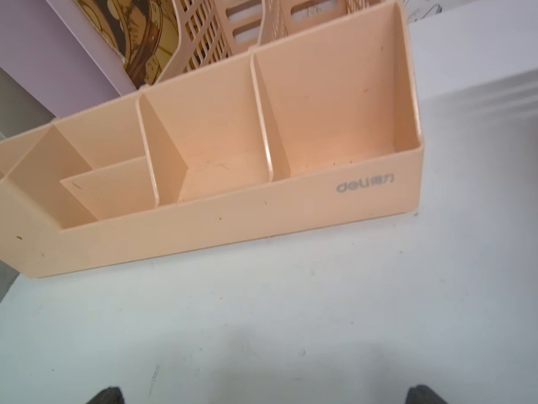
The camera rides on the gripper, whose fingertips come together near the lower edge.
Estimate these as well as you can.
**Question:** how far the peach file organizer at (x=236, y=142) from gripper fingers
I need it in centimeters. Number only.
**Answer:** 16.9

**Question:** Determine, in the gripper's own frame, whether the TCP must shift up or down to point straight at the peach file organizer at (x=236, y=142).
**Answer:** up

